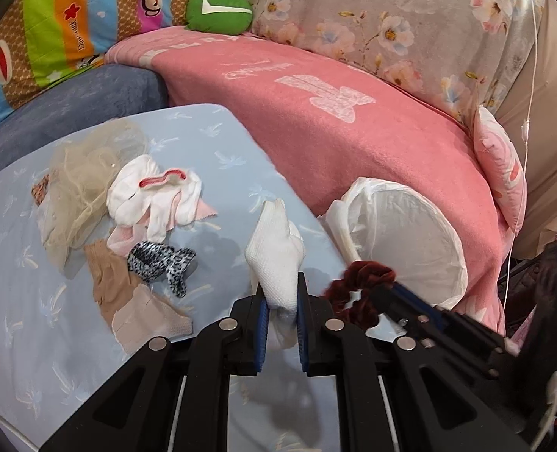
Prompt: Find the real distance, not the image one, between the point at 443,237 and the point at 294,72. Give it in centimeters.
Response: Best guess: 56.5 centimeters.

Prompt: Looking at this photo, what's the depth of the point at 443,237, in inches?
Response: It's roughly 13.8 inches from the lens.

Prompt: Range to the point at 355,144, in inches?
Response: It's 15.8 inches away.

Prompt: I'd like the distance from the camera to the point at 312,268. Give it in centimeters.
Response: Roughly 25.3 centimeters.

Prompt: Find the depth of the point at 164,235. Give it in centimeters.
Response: 21.8 centimeters.

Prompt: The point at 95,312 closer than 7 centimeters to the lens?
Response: no

